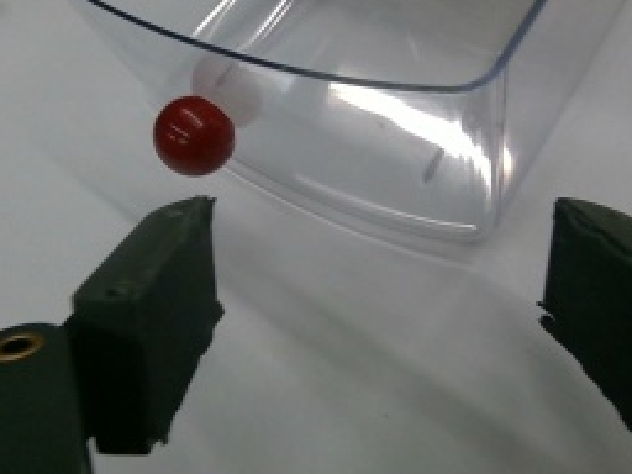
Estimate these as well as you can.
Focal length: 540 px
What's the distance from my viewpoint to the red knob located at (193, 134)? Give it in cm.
11.1cm.
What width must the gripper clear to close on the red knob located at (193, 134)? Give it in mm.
Close to 16mm.
